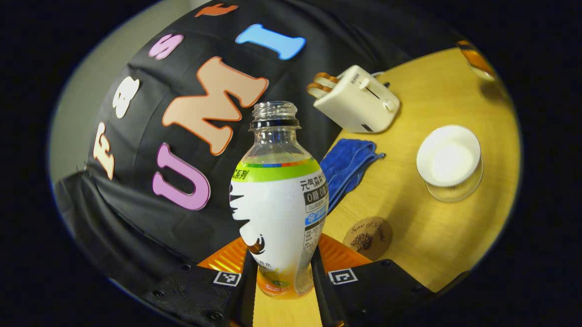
How far off is the cream toaster located at (358,105) from whoever took this picture?
296 millimeters.
Under 420 millimeters from the camera, the round coaster located at (368,237)?
Yes.
closest to cam between the folded blue towel located at (348,167) and the surface at (198,224)?
The folded blue towel located at (348,167).
Not the pixel distance, the real one: how far is the round coaster located at (368,237) from the folded blue towel located at (348,167)?
190 millimeters.
Camera distance of the surface at (195,208)?
575 millimeters.
